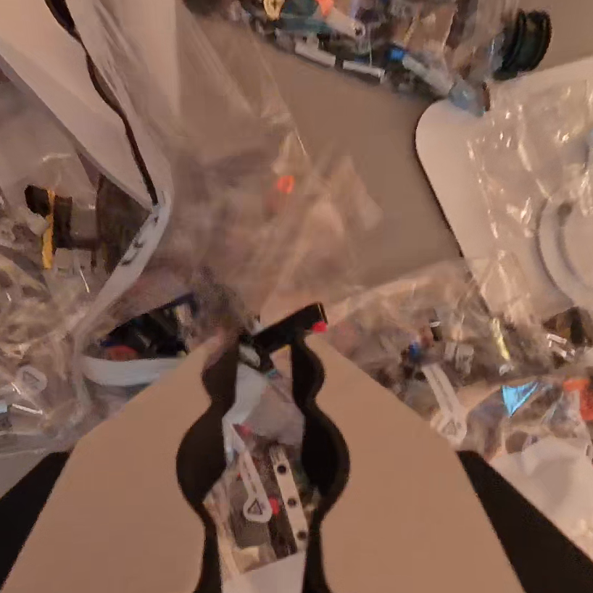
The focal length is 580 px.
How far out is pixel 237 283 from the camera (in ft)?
0.846

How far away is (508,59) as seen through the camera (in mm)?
374

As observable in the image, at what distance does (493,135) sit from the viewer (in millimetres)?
369

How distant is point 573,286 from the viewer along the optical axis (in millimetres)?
343
